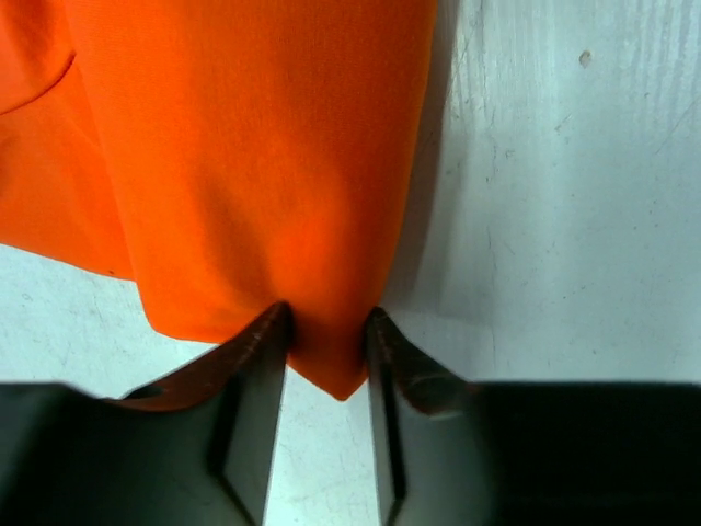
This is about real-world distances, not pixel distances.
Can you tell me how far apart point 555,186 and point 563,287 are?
3.1cm

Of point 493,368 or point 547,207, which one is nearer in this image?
point 547,207

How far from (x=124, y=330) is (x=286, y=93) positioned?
0.172 meters

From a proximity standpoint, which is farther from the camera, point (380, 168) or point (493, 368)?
point (493, 368)

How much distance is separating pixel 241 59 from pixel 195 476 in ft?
0.303

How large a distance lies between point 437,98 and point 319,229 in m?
0.051

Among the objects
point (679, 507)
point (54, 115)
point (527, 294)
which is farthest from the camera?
point (54, 115)

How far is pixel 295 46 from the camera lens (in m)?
0.101

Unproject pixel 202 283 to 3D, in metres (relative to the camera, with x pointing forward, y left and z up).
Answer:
(0.143, 0.047, -0.005)

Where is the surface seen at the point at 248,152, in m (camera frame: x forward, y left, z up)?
(0.118, 0.026, 0.031)

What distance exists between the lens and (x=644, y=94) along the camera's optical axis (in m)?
0.104

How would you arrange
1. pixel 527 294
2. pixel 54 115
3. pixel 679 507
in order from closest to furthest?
pixel 679 507 < pixel 527 294 < pixel 54 115

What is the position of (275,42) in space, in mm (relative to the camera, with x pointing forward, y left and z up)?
(101, 16, 53)

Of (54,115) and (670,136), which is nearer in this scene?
(670,136)

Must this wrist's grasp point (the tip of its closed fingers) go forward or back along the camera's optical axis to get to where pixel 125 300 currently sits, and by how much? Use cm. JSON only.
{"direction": "forward", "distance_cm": 6.5}

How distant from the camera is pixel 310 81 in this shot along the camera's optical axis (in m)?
0.105

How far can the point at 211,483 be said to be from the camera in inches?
2.89

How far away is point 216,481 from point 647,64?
0.131m

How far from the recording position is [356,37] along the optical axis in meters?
0.099

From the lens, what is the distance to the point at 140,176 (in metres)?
0.131

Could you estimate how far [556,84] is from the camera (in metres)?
0.110

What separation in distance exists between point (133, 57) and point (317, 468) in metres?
0.187

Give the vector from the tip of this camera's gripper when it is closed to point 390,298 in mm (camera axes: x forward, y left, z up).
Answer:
(6, -23, 5)

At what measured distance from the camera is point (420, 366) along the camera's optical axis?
92mm

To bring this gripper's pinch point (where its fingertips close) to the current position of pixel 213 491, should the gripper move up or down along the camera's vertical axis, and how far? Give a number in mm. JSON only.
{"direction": "down", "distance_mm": 23}

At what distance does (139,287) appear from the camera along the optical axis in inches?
6.13

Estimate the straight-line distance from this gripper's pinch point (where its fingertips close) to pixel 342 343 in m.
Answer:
0.014
